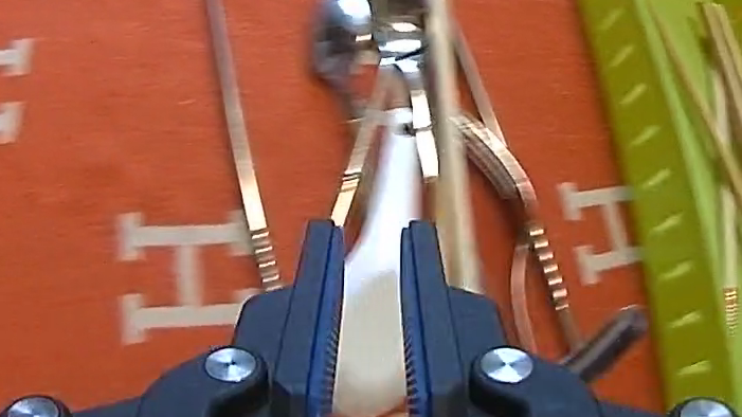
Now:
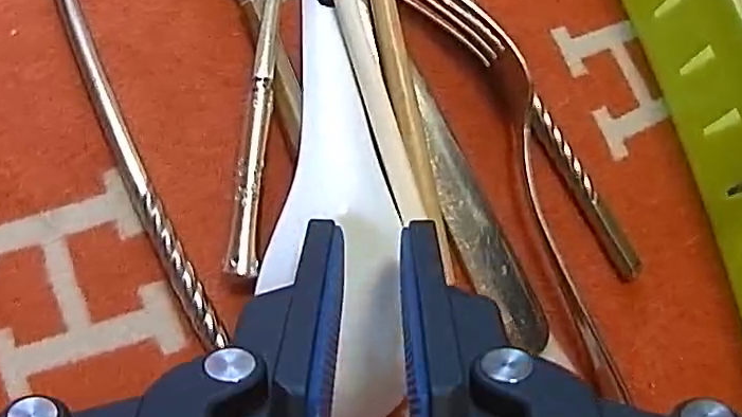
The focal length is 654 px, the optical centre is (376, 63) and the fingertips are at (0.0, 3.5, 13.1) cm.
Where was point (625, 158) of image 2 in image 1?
[595, 284]
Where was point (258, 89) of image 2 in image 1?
[346, 181]
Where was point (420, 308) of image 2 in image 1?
[420, 305]
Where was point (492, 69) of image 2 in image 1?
[509, 204]
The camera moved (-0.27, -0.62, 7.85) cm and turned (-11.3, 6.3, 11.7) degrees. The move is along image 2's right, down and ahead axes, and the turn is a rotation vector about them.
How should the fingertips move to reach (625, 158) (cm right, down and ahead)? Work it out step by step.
Same point in image 1: (595, 284)
Lens distortion: too large to triangulate
Depth ~ 18.9 cm
Right of the camera ~ 7.6 cm
Down from the camera ~ 2.9 cm
From the fingertips = (right, down, depth) - fingertips = (7.6, 2.9, 18.9) - (0.0, 3.5, 13.1) = (7.6, -0.6, 5.8) cm
If I closed now, would that point be between the fingertips? no
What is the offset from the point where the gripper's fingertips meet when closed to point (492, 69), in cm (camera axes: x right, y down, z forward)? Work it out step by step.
Same point in image 1: (509, 204)
Lens distortion: too large to triangulate
Depth ~ 18.5 cm
Right of the camera = (x - centre x) * depth / focal length = (492 - 376) * 18.5 / 654 = 3.3 cm
Down from the camera = (y - centre y) * depth / focal length = (69 - 63) * 18.5 / 654 = 0.2 cm
From the fingertips = (right, down, depth) - fingertips = (3.3, 0.2, 18.5) - (0.0, 3.5, 13.1) = (3.3, -3.3, 5.4) cm
If I closed now, would that point be between the fingertips? no
